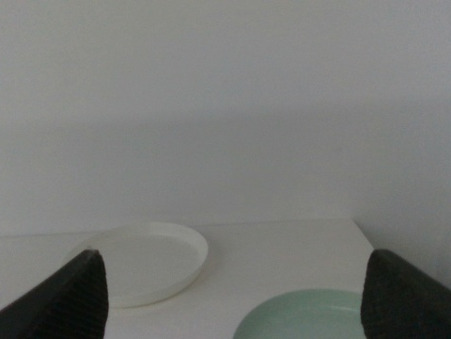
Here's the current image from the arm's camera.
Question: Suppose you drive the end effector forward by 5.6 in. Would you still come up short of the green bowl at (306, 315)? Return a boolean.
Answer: True

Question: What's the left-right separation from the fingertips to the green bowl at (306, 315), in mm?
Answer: Close to 91 mm to the right.

